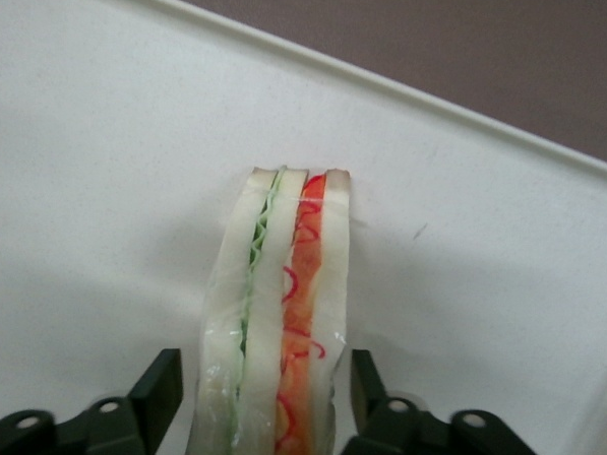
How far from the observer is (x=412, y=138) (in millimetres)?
186

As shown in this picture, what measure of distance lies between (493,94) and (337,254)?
0.107 m

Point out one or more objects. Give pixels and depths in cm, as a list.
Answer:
- sandwich (286, 314): 14.3 cm
- cream tray (93, 192): 18.6 cm

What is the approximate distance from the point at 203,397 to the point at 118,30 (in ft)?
0.523

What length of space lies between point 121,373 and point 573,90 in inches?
10.24

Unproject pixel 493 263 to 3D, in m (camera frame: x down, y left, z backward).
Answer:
(0.018, -0.094, -0.196)

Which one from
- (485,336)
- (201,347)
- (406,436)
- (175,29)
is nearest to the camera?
(406,436)

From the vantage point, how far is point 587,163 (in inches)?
7.43

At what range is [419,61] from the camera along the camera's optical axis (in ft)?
0.598

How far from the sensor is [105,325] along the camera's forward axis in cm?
19.5

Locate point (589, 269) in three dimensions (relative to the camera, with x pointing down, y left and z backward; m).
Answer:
(0.021, -0.143, -0.197)

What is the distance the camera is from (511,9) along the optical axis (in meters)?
0.180

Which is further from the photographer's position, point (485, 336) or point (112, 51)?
point (485, 336)

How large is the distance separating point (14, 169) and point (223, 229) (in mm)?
101

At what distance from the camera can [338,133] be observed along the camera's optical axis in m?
0.185

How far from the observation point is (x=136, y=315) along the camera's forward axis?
7.67 inches

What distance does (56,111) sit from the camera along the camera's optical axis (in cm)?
18.0

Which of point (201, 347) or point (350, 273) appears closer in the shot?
point (201, 347)
